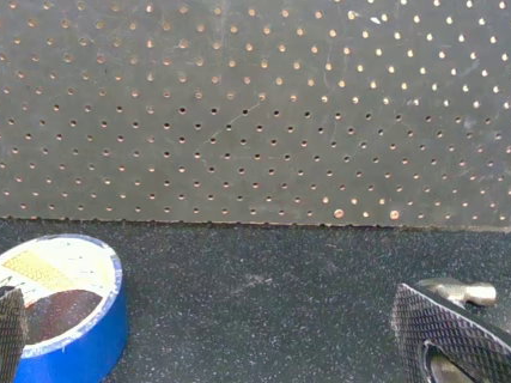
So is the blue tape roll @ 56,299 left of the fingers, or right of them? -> I'm going with left.
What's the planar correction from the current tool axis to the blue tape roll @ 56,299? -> It's 4.4 inches left and 5.5 inches down.
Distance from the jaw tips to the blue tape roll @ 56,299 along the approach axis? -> Around 5.0 inches forward.
